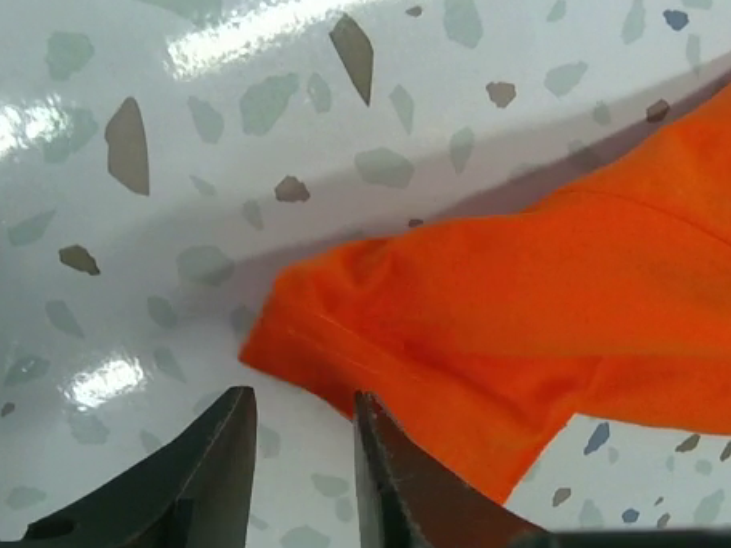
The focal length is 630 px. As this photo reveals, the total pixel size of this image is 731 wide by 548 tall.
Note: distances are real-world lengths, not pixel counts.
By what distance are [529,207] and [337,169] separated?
0.07 metres

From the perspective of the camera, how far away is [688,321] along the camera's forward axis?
0.758 feet

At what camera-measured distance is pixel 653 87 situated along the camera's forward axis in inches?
9.20

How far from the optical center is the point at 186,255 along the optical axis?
19.3 cm

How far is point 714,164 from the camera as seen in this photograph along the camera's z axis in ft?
0.75

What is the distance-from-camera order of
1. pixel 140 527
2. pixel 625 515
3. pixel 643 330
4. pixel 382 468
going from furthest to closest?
pixel 625 515, pixel 643 330, pixel 382 468, pixel 140 527

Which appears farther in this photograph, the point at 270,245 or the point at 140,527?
the point at 270,245

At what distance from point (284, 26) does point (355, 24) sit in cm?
2.2

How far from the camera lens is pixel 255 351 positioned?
20.4 centimetres

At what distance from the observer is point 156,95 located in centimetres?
18.0

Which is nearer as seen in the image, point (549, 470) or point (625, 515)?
point (549, 470)

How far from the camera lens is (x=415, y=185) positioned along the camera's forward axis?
0.697ft

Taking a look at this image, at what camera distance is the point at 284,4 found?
0.19 meters

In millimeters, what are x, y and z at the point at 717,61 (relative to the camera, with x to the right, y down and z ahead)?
(131, -79, 240)

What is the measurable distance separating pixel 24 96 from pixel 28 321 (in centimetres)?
6.5

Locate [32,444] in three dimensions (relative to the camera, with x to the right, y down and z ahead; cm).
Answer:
(-10.6, 5.4, 19.1)

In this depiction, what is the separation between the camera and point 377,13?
19.5 centimetres

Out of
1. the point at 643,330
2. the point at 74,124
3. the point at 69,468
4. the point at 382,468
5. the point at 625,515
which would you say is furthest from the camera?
the point at 625,515

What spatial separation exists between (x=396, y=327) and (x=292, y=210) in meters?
0.05

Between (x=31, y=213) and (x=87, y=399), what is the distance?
0.199 ft

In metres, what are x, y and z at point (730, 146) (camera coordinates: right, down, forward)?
(0.131, -0.046, 0.230)

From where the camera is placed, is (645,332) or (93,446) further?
(645,332)

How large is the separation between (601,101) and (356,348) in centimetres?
12.5
